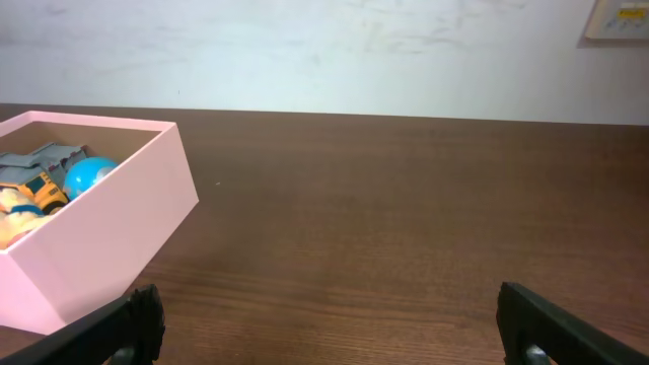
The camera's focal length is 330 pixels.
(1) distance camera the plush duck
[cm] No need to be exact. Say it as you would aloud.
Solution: twenty-nine centimetres
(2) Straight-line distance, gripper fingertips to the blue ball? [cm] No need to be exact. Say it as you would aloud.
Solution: thirty-four centimetres
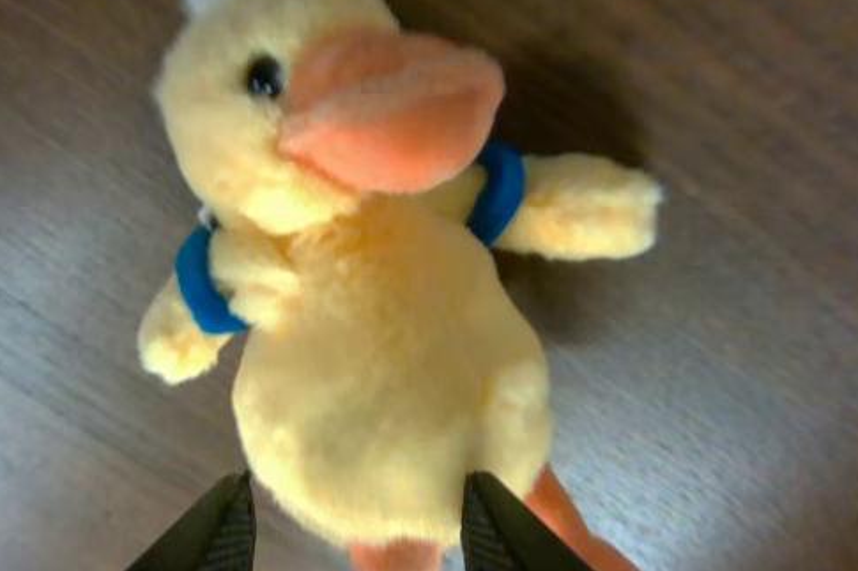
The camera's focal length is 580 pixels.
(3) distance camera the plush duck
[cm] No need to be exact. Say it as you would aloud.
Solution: eight centimetres
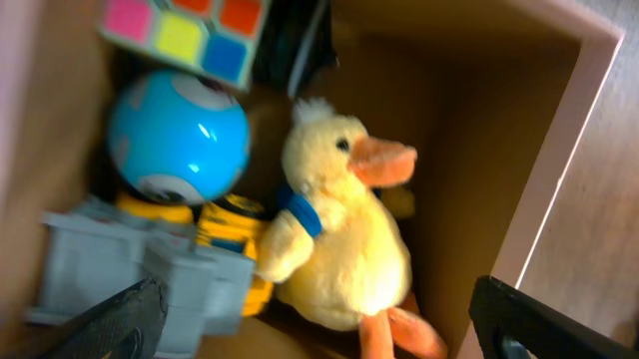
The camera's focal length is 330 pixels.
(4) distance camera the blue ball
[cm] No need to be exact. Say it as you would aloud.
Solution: thirteen centimetres
